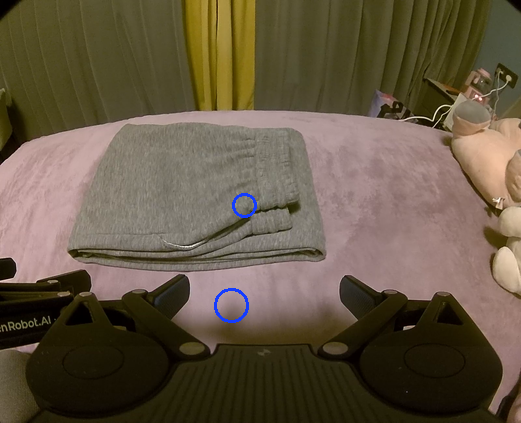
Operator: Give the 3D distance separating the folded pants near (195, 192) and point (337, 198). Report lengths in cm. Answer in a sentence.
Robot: In the real scene, the folded pants near (195, 192) and point (337, 198) are separated by 22.4 centimeters, point to point.
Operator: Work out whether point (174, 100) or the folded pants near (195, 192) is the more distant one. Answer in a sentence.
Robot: Of point (174, 100) and the folded pants near (195, 192), the one farther from the camera is point (174, 100).
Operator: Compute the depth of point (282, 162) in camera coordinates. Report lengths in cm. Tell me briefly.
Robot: The distance from the camera to point (282, 162) is 33.0 centimeters.
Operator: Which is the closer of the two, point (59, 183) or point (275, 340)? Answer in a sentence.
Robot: Between point (59, 183) and point (275, 340), the lens is nearest to point (275, 340).
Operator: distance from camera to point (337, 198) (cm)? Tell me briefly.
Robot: The distance between the lens and point (337, 198) is 38.4 centimeters.
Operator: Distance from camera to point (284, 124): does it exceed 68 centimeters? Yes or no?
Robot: No.
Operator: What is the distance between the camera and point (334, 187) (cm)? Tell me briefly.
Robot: Along the camera's viewing axis, point (334, 187) is 40.0 centimeters out.
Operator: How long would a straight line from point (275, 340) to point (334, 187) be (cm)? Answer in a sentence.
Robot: The actual distance between point (275, 340) and point (334, 187) is close to 26.7 centimeters.
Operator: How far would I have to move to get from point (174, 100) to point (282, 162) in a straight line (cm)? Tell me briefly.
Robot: Point (174, 100) and point (282, 162) sit about 107.8 centimeters from each other.
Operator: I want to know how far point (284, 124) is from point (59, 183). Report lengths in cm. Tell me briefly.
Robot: Point (284, 124) and point (59, 183) sit about 52.0 centimeters from each other.
